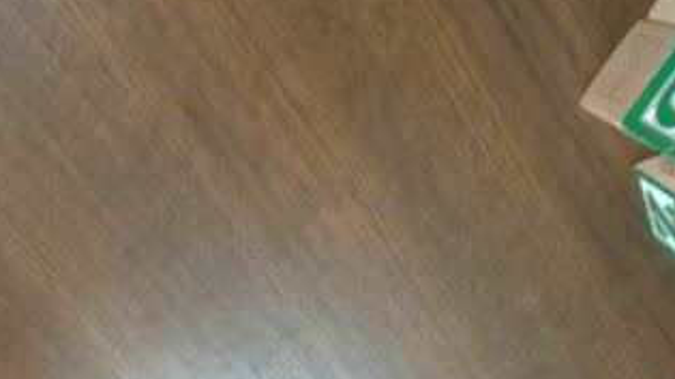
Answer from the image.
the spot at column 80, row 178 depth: 23.1 centimetres.
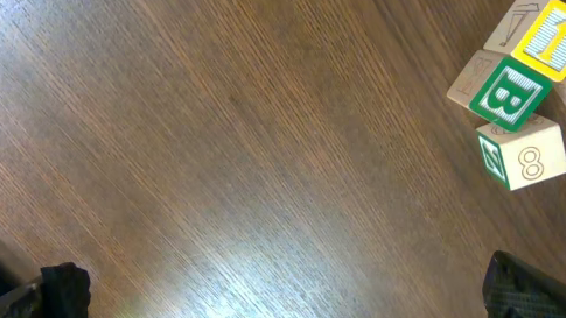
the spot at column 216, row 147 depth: 23.8 centimetres.
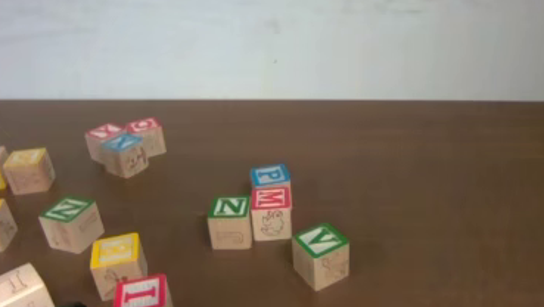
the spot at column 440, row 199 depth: 41.8 centimetres.
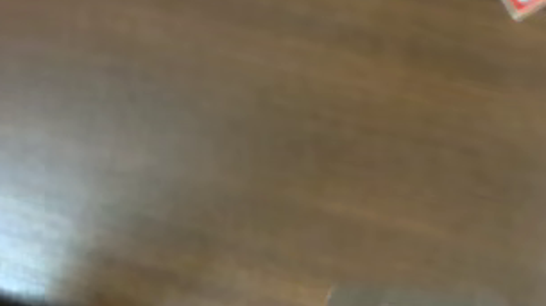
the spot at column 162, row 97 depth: 46.8 centimetres.
